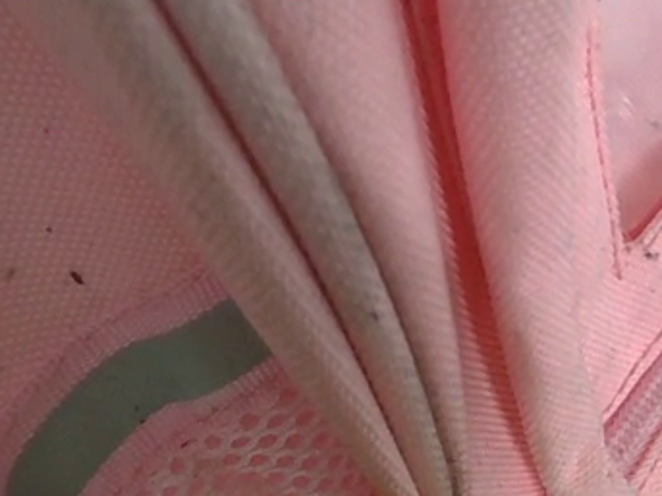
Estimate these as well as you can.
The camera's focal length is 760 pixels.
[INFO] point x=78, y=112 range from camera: 3 inches
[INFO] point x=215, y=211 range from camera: 3 inches
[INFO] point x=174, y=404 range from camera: 3 inches
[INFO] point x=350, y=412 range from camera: 3 inches
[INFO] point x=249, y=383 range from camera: 3 inches
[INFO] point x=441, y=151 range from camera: 3 inches
